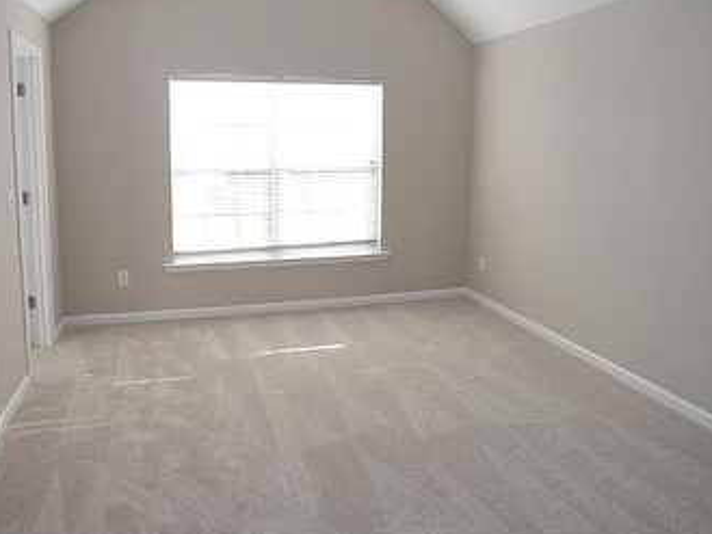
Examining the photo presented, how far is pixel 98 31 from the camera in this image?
13.2 feet

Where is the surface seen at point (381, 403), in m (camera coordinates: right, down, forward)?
(0.13, 0.72, 3.37)

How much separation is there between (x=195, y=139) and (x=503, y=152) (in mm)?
2423

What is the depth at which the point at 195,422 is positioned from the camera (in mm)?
3113

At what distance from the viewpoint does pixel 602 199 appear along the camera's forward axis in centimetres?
374

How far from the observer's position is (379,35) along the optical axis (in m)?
4.65

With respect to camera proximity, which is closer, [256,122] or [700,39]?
[700,39]

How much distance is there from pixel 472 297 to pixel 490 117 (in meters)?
1.57

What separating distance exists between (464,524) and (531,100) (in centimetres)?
303

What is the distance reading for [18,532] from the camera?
2.29 m

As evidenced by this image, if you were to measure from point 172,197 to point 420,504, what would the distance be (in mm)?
2985

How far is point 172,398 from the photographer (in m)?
3.36

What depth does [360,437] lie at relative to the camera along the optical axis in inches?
119

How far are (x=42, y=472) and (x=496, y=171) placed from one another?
3.69 meters

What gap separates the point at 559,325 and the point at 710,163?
161 cm

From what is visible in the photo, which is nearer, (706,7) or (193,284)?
(706,7)

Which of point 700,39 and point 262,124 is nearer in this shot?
point 700,39

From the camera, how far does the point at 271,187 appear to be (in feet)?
15.7

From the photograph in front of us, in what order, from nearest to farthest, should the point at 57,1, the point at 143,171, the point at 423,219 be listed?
the point at 57,1 → the point at 143,171 → the point at 423,219

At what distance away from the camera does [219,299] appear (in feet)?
15.6

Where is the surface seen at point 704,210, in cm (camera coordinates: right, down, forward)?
(176, -30, 307)

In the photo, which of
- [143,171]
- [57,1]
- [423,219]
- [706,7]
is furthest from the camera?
[423,219]

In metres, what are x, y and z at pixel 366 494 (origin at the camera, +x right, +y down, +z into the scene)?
(0.04, 0.91, 2.57)
